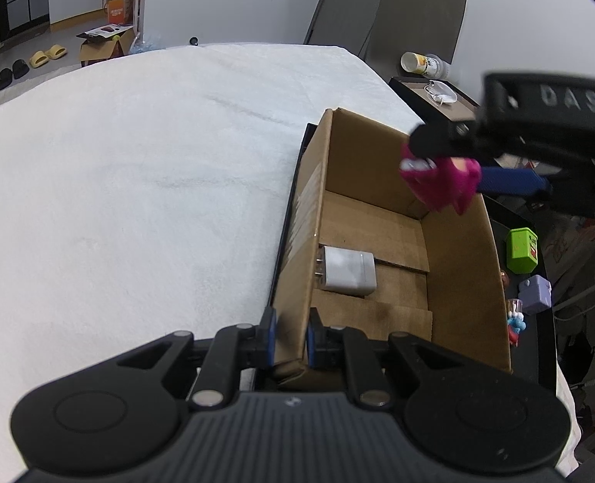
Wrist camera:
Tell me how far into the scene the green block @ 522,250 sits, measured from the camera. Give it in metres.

0.300 m

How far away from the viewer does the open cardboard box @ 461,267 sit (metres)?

0.219 m

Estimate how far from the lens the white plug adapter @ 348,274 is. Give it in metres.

0.222 m

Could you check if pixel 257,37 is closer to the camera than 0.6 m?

Nope

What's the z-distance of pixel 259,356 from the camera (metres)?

0.092 m

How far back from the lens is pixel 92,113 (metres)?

0.272 m

